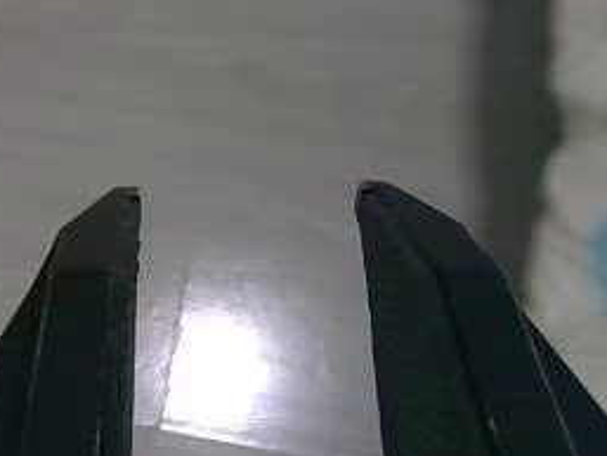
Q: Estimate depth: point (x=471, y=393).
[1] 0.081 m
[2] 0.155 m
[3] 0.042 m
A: [1]
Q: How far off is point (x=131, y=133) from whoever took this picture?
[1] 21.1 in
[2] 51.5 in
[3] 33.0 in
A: [3]
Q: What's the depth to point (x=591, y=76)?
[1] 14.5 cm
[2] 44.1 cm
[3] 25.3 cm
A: [2]
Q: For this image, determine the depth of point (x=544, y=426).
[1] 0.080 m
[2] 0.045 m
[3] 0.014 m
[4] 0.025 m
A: [1]
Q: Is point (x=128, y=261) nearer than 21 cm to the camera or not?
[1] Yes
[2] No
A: [1]
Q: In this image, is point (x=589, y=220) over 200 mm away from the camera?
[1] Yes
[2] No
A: [1]
